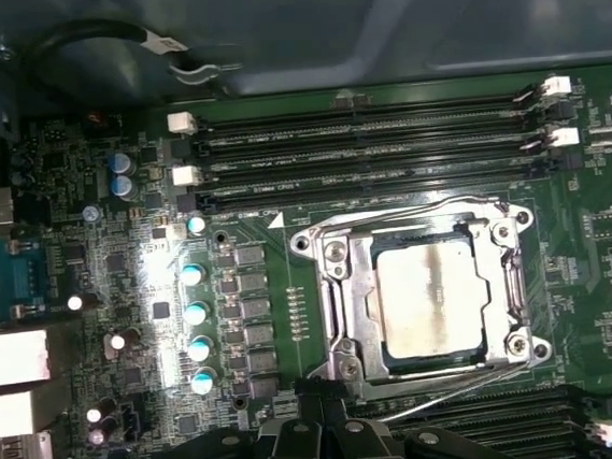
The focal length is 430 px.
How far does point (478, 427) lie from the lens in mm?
175

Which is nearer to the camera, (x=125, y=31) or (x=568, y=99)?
(x=125, y=31)

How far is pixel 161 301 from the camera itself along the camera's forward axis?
0.559 ft

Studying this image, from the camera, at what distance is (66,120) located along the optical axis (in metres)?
0.17

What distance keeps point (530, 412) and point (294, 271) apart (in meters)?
0.12

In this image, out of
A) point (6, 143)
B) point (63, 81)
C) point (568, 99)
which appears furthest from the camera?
point (568, 99)

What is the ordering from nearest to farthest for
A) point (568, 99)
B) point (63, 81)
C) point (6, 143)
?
point (63, 81)
point (6, 143)
point (568, 99)

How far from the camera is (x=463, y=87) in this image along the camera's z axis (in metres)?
0.18

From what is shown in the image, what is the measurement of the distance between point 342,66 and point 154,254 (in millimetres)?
107

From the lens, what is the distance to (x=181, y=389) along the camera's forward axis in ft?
0.56

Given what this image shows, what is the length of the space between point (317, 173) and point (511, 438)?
0.14 metres

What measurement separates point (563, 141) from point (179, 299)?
16.5 cm

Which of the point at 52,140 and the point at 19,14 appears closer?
the point at 19,14

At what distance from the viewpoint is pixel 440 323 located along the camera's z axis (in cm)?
17.1

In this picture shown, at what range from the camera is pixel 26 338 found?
0.14 m

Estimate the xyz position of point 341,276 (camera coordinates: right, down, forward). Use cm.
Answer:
(1.4, 1.9, 17.3)

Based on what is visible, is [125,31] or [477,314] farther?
[477,314]

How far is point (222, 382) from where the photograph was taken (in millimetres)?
171

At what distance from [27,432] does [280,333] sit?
0.307ft

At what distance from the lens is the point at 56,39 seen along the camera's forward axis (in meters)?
0.11

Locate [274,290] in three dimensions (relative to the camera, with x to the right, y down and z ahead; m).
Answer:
(-0.013, 0.025, 0.175)

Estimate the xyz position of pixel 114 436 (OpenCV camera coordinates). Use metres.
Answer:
(-0.074, 0.080, 0.160)

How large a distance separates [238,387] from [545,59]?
18.8cm
